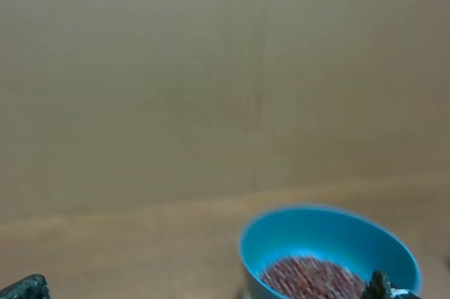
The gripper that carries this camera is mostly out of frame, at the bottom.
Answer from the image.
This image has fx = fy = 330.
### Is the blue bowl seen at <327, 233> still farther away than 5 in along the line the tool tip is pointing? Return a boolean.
True

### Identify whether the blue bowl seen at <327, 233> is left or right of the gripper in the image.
Right

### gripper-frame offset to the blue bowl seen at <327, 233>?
5.5 in to the right, then 6.3 in down, then 10.1 in forward

